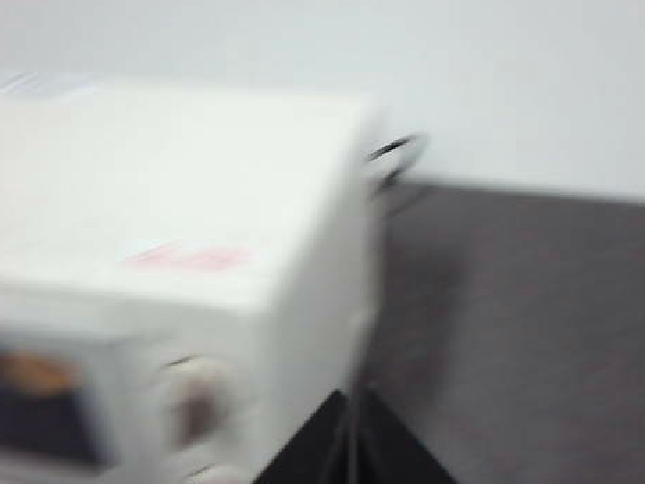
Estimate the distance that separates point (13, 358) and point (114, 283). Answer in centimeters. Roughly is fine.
The distance is about 12 cm.
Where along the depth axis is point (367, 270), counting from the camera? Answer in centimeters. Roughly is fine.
The camera is 42 cm from point (367, 270).
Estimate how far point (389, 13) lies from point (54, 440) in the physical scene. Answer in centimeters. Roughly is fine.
Roughly 48 cm.
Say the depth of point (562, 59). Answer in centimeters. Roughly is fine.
Roughly 60 cm.
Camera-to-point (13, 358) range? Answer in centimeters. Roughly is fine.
Point (13, 358) sits about 34 cm away.
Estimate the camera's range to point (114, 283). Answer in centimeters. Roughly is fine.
It's about 26 cm away.
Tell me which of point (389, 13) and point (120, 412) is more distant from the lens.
Looks like point (389, 13).
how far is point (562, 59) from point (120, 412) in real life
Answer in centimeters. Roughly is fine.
Estimated: 51 cm.
